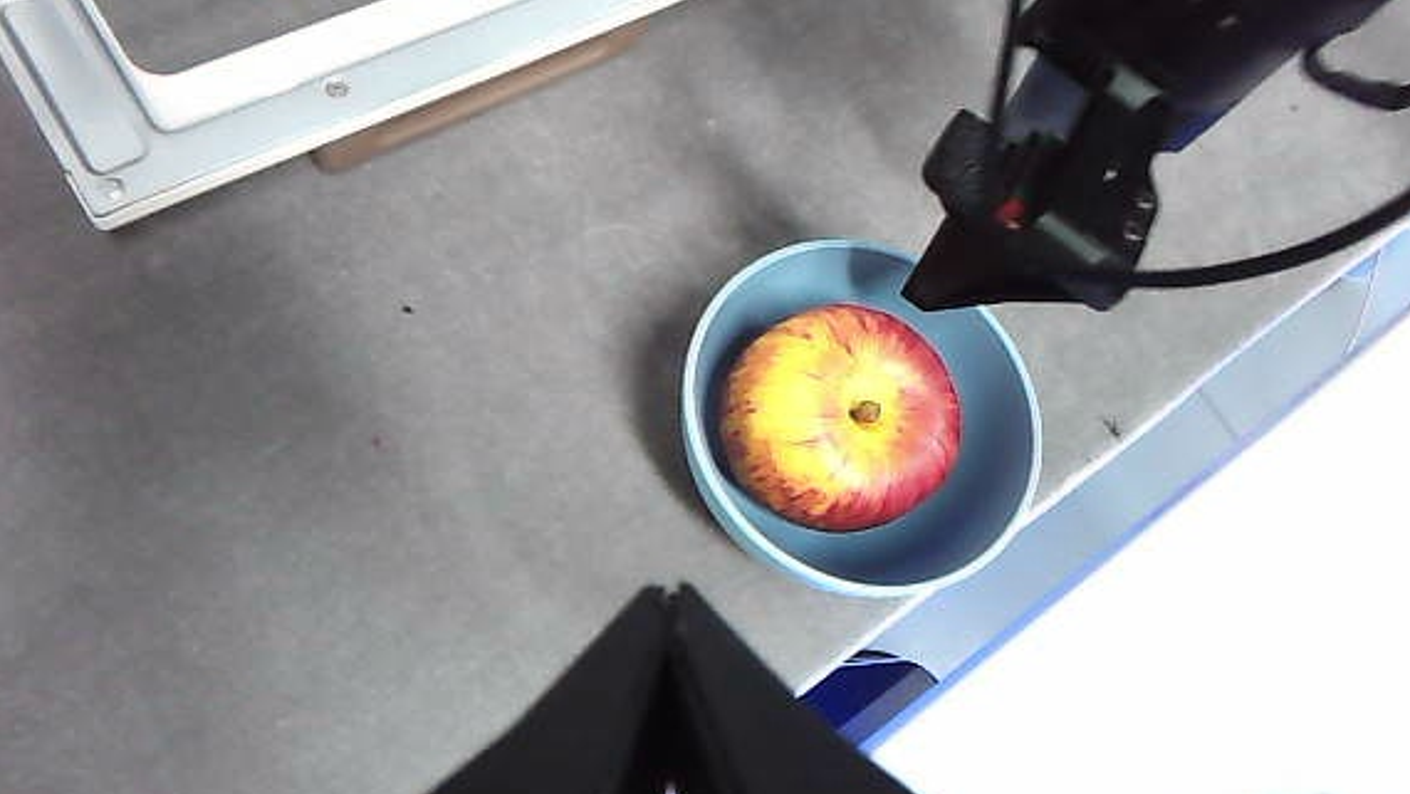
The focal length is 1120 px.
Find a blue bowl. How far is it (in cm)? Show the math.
Pixel: (931, 547)
Endpoints: (705, 314), (1011, 534)
Size in the image = √((1011 - 705)² + (534 - 314)²) = 377 px
Actual size ≈ 11.9 cm
Distance from the camera = focal length · actual size / size in the image = 1120 · 11.9 / 377 = 35.4 cm
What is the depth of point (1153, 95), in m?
0.29
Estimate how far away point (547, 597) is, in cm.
36.9
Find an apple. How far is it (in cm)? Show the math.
Pixel: (842, 411)
Endpoints: (732, 472), (945, 366)
Size in the image = √((945 - 732)² + (472 - 366)²) = 238 px
Actual size ≈ 7.7 cm
Distance from the camera = focal length · actual size / size in the image = 1120 · 7.7 / 238 = 36.2 cm
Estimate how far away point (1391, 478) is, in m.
0.47
